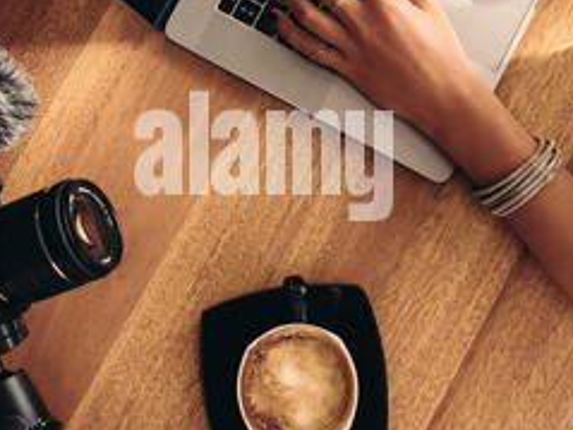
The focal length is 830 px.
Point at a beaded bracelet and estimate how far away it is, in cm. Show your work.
Location: (521, 181)
Edges: (485, 207), (557, 152)
Size in the image = sqrt((557 - 485)^2 + (207 - 152)^2) = 91 px
Physical size: about 5.8 cm
Depth = focal length * physical size / size in the image = 830 * 5.8 / 91 = 52.9 cm
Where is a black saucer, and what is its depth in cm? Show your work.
Location: (264, 318)
Edges: (209, 414), (377, 330)
Size in the image = sqrt((377 - 209)^2 + (414 - 330)^2) = 188 px
Physical size: about 12.2 cm
Depth = focal length * physical size / size in the image = 830 * 12.2 / 188 = 53.9 cm
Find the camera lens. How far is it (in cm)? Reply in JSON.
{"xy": [49, 243], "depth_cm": 45.2}
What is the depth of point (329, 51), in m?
0.544
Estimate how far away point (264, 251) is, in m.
0.554
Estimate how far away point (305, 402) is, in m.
0.525
